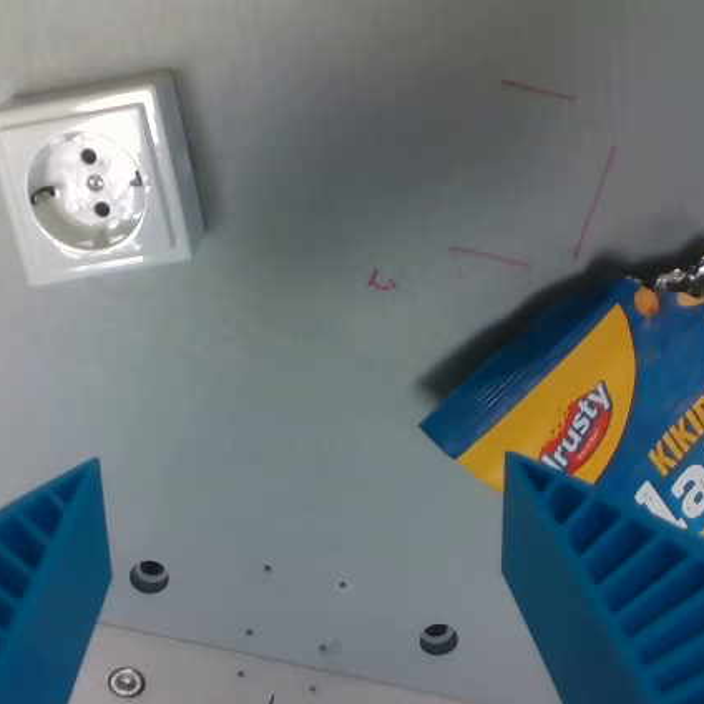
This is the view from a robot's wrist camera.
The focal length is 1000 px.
Tell me the width of the white wall socket in the real world.
68 millimetres
What's the camera depth reading for the white wall socket?
365 millimetres
